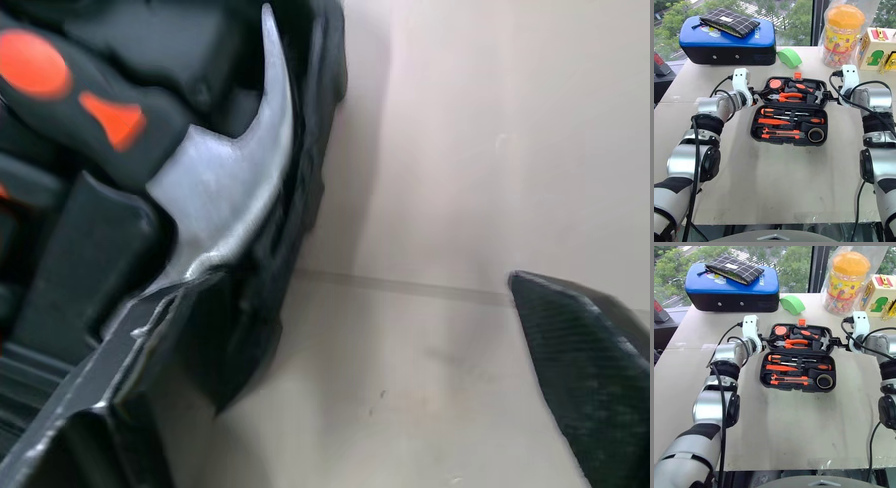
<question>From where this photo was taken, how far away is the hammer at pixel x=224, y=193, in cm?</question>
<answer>Maybe 9.9 cm.</answer>
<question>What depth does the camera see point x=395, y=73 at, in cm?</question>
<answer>I'd say 13.4 cm.</answer>
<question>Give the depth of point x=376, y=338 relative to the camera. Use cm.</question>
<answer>Point x=376, y=338 sits about 11.4 cm away.</answer>
